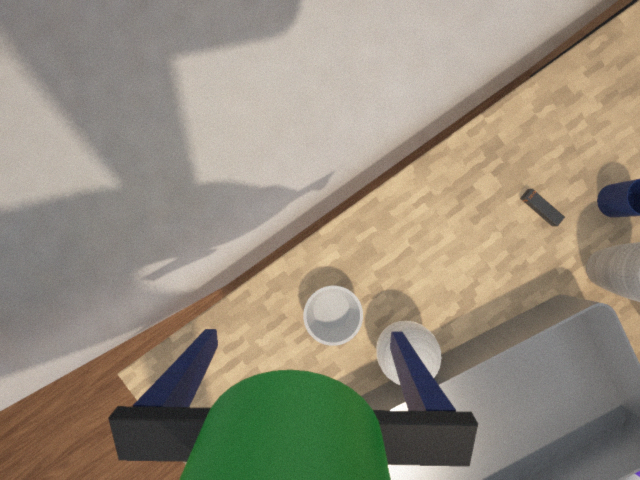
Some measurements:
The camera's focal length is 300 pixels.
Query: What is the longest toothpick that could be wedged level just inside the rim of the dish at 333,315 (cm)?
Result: 6.4
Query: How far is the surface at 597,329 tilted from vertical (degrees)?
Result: 0
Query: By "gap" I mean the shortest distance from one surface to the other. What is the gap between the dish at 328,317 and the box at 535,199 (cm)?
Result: 25.4
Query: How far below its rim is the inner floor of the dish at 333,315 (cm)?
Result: 2.7
